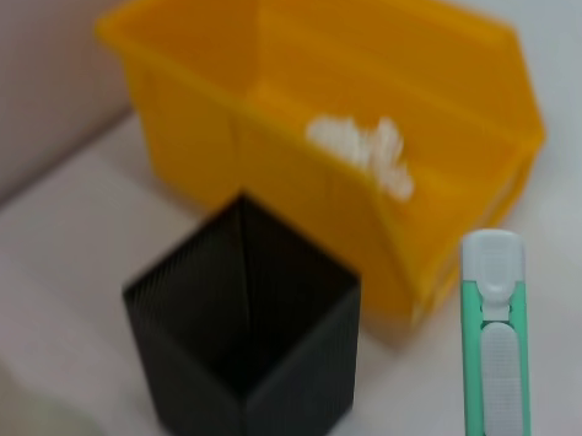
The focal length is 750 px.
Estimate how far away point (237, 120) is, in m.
0.365
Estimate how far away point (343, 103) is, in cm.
49.2
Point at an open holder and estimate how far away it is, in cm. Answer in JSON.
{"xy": [246, 338], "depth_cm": 40.0}
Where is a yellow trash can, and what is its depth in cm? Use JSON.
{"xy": [338, 107], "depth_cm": 49.7}
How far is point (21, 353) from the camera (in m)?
0.398
